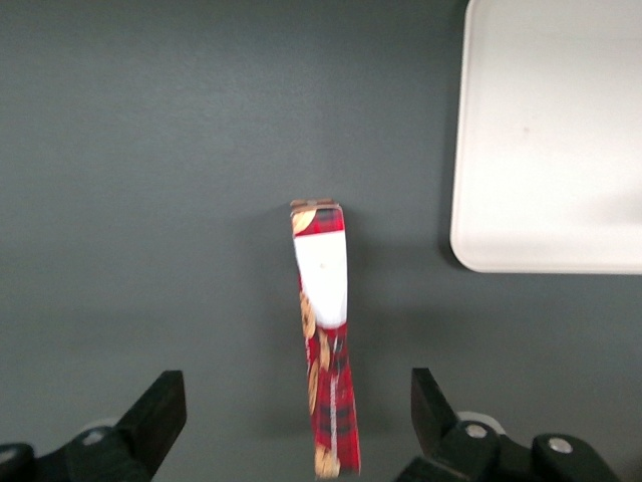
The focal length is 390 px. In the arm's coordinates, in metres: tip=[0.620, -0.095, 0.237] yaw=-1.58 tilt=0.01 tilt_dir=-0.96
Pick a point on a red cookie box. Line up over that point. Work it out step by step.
Red cookie box: at (323, 346)
Where the gripper would land: (305, 283)
Gap right in the picture ~ 0.014 m
Gap up in the picture ~ -0.055 m
Picture right, in the arm's axes = (cos(yaw), sin(yaw)) = (cos(-1.58), sin(-1.58)) = (-0.009, -1.000)
Picture up, in the arm's axes = (-sin(yaw), cos(yaw)) = (1.000, -0.009)
Move = gap right * picture right + gap up * picture up = 0.014 * (-0.009, -1.000) + (-0.055) * (1.000, -0.009) = (-0.055, -0.014) m
Goal = tip + move = (0.620, -0.095) + (-0.055, -0.014) = (0.565, -0.109) m
Distance to move = sqrt((-0.055)**2 + (-0.014)**2) = 0.057 m
Lined up before the move (within 0.02 m)? 0.057 >= 0.02, so no
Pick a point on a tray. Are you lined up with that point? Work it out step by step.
Tray: at (542, 132)
Where the gripper would land: (305, 283)
Gap right in the picture ~ 0.224 m
Gap up in the picture ~ 0.124 m
Picture right, in the arm's axes = (cos(yaw), sin(yaw)) = (cos(-1.58), sin(-1.58)) = (-0.009, -1.000)
Picture up, in the arm's axes = (-sin(yaw), cos(yaw)) = (1.000, -0.009)
Move = gap right * picture right + gap up * picture up = 0.224 * (-0.009, -1.000) + 0.124 * (1.000, -0.009) = (0.122, -0.225) m
Goal = tip + move = (0.620, -0.095) + (0.122, -0.225) = (0.742, -0.320) m
Distance to move = sqrt(0.122**2 + (-0.225)**2) = 0.256 m
Lined up (within 0.02 m)? 0.256 >= 0.02, so no
